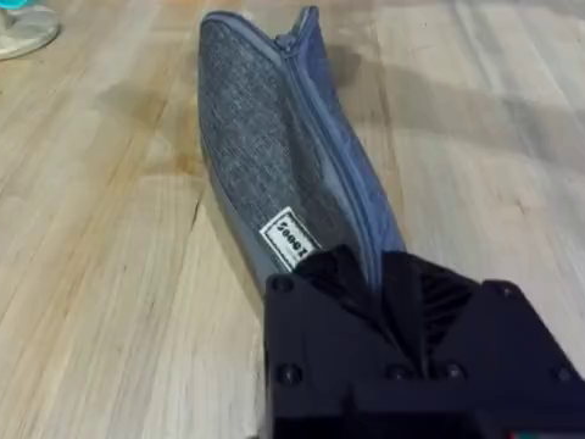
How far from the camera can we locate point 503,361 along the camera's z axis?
114 millimetres

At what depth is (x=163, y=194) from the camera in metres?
0.29

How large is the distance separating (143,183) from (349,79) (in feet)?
0.66

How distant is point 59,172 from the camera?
0.30m

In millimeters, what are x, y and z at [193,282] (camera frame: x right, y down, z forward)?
(-57, 36, 251)

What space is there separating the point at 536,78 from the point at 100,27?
41.6cm

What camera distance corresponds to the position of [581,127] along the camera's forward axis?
358mm

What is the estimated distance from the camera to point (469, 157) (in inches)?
13.04

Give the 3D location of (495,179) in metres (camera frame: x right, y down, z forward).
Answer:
(0.138, -0.027, 0.317)

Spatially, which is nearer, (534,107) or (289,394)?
(289,394)

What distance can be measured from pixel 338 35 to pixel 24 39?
30.2 centimetres

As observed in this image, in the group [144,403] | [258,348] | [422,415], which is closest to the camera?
[422,415]

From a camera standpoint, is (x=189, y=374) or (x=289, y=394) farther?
(x=189, y=374)

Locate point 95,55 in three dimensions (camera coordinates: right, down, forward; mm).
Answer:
(-186, -155, 408)

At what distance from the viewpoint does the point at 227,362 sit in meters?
0.22

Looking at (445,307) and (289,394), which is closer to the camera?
(289,394)

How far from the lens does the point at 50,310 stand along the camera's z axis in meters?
0.23

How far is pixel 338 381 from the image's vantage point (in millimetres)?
109

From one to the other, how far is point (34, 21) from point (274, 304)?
45.0cm

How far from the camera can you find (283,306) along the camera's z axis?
136mm

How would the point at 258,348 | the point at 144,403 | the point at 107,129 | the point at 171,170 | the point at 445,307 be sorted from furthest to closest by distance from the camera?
the point at 107,129 → the point at 171,170 → the point at 258,348 → the point at 144,403 → the point at 445,307

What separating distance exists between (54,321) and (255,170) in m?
0.14

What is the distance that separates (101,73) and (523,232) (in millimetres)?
358
